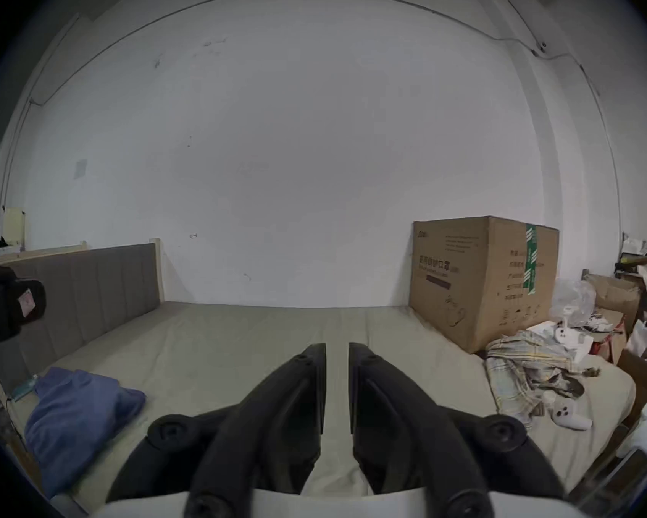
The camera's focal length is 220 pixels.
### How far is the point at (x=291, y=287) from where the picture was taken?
roughly 1.162 m

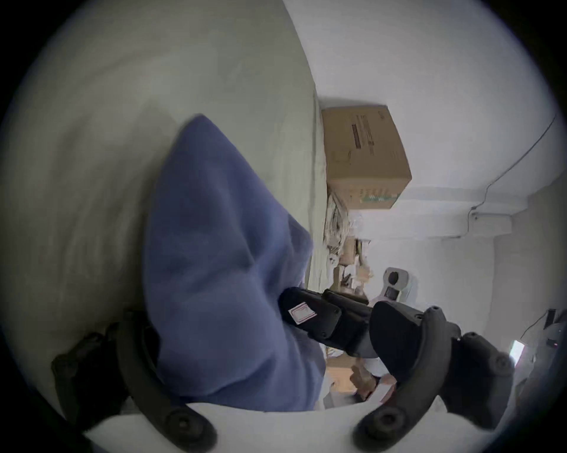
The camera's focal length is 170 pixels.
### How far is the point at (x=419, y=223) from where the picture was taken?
roughly 2.592 m

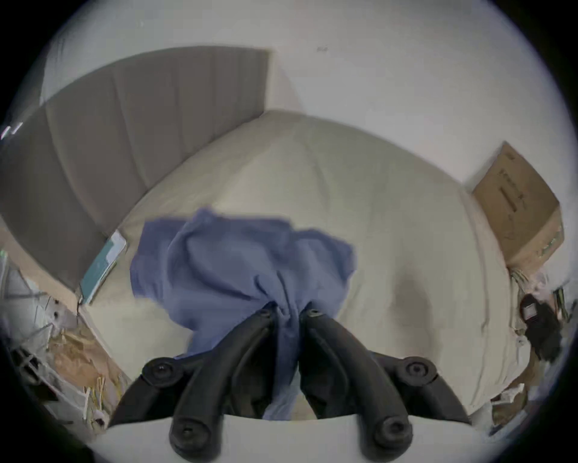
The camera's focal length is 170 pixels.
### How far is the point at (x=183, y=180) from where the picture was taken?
roughly 0.393 m

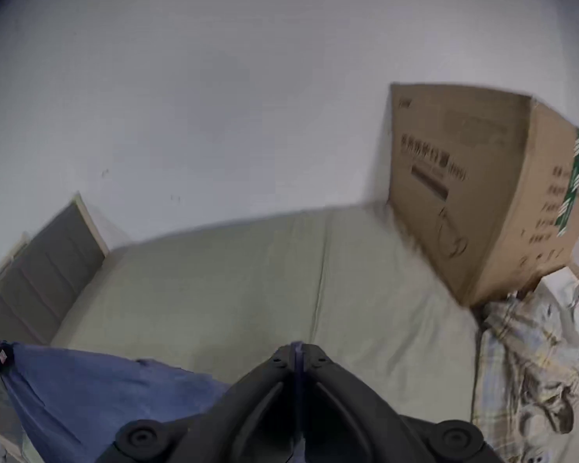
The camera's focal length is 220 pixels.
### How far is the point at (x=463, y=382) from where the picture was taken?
roughly 0.275 m

